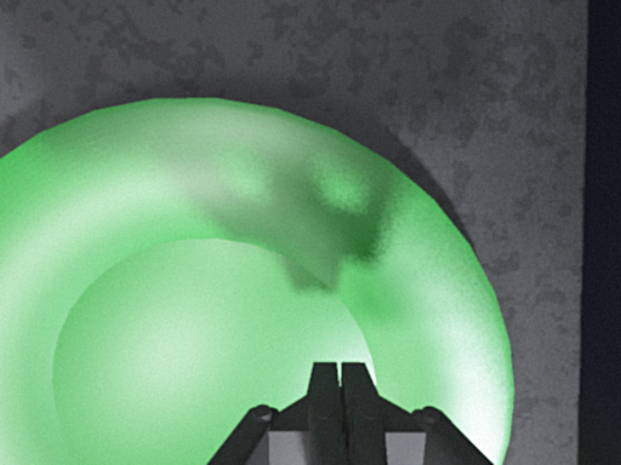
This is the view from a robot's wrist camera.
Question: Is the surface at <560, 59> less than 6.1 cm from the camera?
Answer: no

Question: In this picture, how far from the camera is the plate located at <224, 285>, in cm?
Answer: 15.1

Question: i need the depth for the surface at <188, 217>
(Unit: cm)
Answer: 14.3

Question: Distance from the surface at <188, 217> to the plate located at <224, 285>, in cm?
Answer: 2.9

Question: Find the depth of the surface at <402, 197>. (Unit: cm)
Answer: 13.3

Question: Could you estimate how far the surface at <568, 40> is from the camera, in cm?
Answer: 13.6

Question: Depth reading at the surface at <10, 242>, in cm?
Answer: 14.1

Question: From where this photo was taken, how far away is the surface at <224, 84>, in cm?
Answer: 14.1

